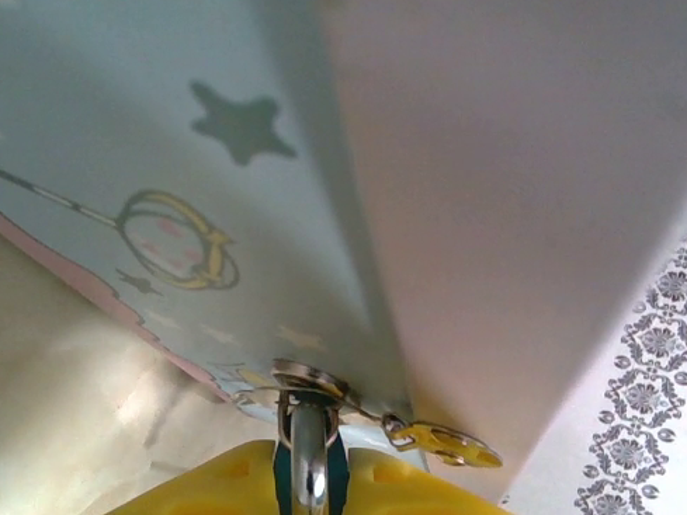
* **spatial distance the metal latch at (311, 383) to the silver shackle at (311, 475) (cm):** 1.4
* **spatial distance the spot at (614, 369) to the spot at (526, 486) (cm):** 15.6
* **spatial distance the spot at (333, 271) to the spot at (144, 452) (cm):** 9.2
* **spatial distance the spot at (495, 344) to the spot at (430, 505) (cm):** 2.5
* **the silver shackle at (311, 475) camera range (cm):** 7.4
